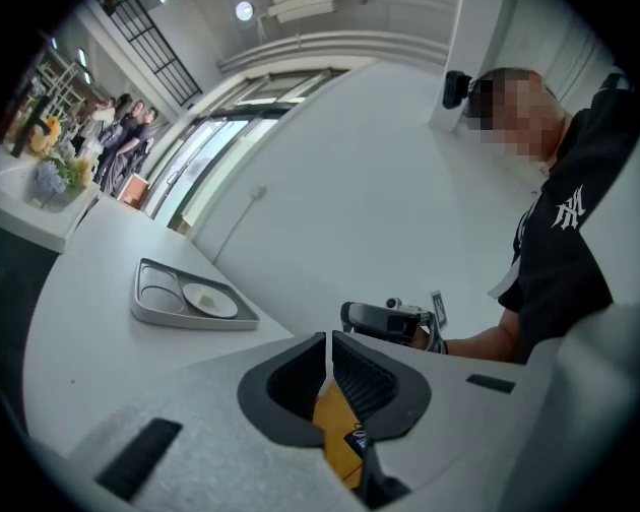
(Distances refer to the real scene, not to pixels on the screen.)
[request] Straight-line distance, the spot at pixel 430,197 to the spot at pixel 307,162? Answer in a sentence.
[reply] The Euclidean distance from the spot at pixel 430,197 to the spot at pixel 307,162 measures 76.3 cm.
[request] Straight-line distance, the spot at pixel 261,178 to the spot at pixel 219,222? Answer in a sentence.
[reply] The Euclidean distance from the spot at pixel 261,178 to the spot at pixel 219,222 measures 40.2 cm.
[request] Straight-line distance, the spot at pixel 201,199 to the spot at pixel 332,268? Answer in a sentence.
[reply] The Euclidean distance from the spot at pixel 201,199 to the spot at pixel 332,268 measures 170.5 cm.
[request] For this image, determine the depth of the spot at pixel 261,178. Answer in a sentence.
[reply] The depth at the spot at pixel 261,178 is 92.7 cm.
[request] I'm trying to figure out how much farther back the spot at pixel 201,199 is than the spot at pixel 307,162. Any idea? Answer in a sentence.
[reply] The distance from the camera to the spot at pixel 201,199 exceeds that to the spot at pixel 307,162 by 52.5 cm.
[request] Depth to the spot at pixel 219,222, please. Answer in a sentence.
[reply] The camera's distance to the spot at pixel 219,222 comes out to 89.0 cm.
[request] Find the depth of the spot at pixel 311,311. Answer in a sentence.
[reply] Along the camera's viewing axis, the spot at pixel 311,311 is 65.6 cm out.
